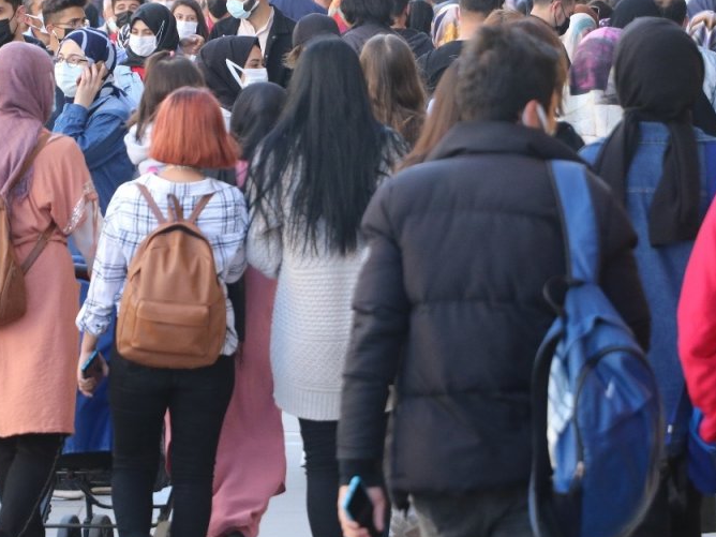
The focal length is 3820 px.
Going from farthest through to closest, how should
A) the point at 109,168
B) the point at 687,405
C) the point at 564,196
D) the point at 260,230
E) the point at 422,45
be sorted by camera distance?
the point at 422,45, the point at 109,168, the point at 260,230, the point at 687,405, the point at 564,196

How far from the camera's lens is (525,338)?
788cm

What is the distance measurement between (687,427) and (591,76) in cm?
430

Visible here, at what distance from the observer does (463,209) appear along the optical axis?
25.9 feet

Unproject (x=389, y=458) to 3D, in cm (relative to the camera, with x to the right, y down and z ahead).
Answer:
(7, 40, 813)

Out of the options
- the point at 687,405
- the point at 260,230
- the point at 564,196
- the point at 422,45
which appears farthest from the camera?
the point at 422,45

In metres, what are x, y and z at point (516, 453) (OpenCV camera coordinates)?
(0.32, 0.38, 7.86)

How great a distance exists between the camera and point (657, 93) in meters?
9.72

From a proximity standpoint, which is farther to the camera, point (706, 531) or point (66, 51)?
point (66, 51)

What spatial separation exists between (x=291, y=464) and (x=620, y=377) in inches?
381

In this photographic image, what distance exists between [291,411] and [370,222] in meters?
3.13

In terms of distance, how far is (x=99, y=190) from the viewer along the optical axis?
15242mm

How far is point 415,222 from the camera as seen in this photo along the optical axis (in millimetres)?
7958

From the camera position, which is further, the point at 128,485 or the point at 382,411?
the point at 128,485

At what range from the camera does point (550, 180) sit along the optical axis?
312 inches

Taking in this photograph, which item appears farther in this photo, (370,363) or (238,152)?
(238,152)

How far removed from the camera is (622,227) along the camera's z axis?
8.07 m

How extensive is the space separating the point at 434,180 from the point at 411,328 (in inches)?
12.8

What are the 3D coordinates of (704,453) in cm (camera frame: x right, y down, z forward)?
(85, 45, 934)

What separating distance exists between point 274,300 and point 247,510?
84 cm

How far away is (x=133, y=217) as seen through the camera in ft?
37.3

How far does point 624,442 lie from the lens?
7667 mm

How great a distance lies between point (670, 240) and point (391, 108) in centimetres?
362
